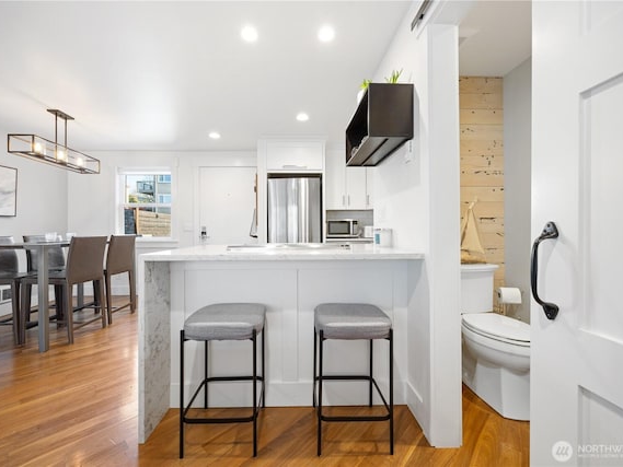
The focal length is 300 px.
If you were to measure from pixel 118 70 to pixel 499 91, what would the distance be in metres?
3.26

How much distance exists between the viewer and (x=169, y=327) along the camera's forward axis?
1692 mm

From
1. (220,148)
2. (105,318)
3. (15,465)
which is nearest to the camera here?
(15,465)

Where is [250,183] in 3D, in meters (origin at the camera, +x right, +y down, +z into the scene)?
(-1.02, -0.83, 4.82)

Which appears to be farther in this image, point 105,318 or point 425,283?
point 105,318

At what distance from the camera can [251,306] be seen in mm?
1604

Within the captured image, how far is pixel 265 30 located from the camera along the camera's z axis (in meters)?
1.91

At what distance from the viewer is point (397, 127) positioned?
5.54 ft

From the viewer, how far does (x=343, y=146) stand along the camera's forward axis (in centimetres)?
456

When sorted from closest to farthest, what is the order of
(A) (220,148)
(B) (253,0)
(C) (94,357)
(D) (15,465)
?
(D) (15,465), (B) (253,0), (C) (94,357), (A) (220,148)

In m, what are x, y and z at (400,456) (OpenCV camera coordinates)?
(0.41, 1.05, 1.40)

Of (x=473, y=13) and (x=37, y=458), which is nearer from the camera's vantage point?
(x=37, y=458)

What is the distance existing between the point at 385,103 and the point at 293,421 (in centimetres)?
185

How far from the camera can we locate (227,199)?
4.82 m

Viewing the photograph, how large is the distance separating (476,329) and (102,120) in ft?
13.9

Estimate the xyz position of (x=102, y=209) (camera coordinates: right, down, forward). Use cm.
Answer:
(-344, -39, 473)

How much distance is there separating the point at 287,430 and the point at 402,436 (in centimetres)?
60

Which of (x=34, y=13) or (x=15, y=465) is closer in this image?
(x=15, y=465)

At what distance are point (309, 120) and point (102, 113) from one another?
2.31 metres

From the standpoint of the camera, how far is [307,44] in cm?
207

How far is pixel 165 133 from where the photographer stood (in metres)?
3.94

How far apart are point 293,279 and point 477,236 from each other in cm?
148

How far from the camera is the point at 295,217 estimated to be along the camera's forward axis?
4061 millimetres
